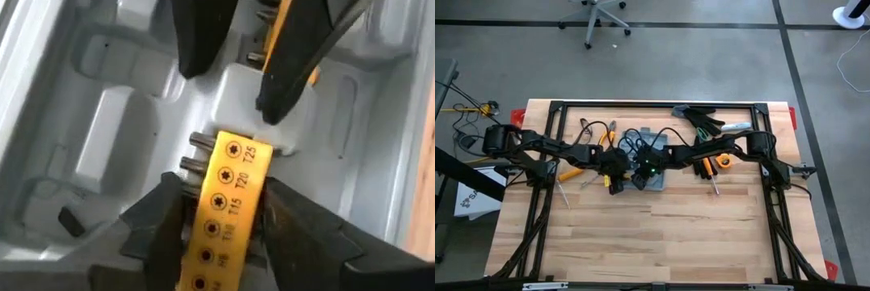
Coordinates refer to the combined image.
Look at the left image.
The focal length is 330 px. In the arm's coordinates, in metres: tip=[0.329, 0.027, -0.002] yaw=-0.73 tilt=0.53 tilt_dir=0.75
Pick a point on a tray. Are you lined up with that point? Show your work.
Tray: pixel (117, 119)
Spot straight below the gripper: (222, 189)
Offset right in the picture ≈ -0.035 m
Offset up in the picture ≈ 0.025 m
Picture right, in the arm's axes = (cos(yaw), sin(yaw)) = (cos(-0.73), sin(-0.73)) = (0.745, -0.667)
Picture up, in the arm's axes = (-sin(yaw), cos(yaw)) = (0.667, 0.745)
Move = offset right × picture right + offset up × picture up = -0.035 × (0.745, -0.667) + 0.025 × (0.667, 0.745) = (-0.009, 0.042) m
New position = tip + move = (0.329, 0.027) + (-0.009, 0.042) = (0.320, 0.069) m
Distance to move = √((-0.009)² + 0.042²) = 0.043 m
Lined up (within 0.02 m)? 0.043 ≥ 0.02, so no
